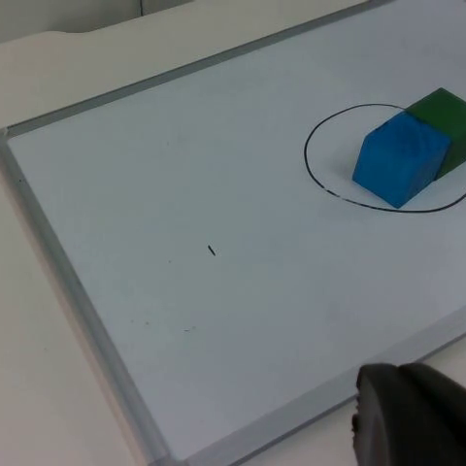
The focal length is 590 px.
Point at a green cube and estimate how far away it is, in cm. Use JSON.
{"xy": [443, 111], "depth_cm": 50.6}
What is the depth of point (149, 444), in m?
0.388
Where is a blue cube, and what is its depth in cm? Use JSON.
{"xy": [402, 154], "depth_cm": 47.6}
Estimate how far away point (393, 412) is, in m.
0.096
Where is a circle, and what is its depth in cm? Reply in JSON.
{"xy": [332, 145], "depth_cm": 56.3}
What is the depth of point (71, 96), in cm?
63.4
